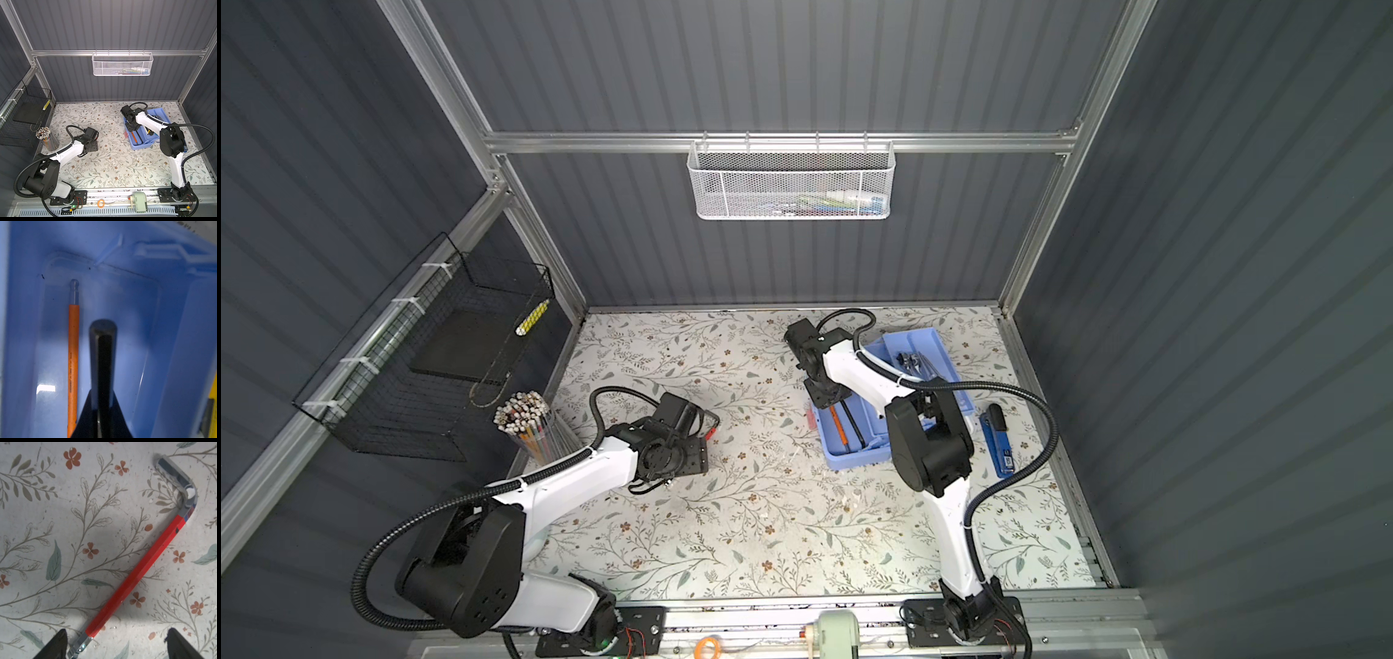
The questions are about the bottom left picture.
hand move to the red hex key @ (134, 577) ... 0.016 meters right; 0.023 meters up; 0.037 meters forward
